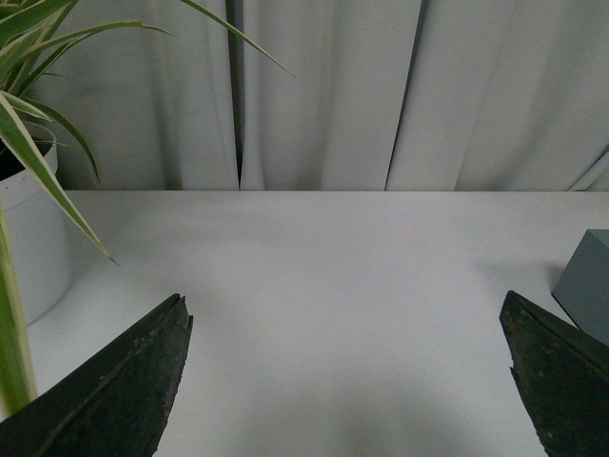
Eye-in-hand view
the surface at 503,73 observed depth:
46.3 centimeters
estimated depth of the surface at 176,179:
52.4 centimeters
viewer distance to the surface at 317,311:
35.2 centimeters
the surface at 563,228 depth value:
49.7 centimeters
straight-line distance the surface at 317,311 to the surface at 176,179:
29.5 centimeters
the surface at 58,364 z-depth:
28.8 centimeters
